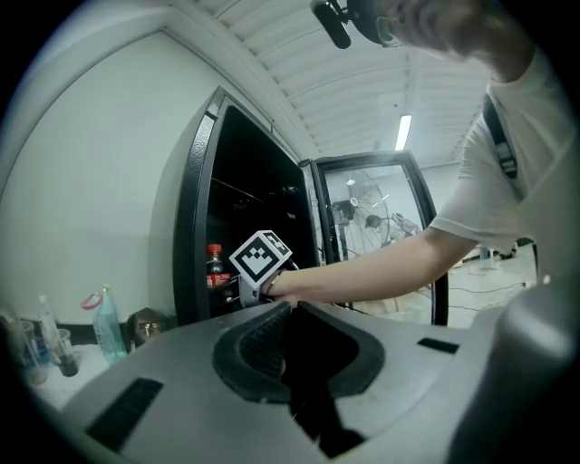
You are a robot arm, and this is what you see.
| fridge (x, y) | [192, 227] |
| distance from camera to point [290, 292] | 21.1 centimetres |
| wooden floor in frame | no |
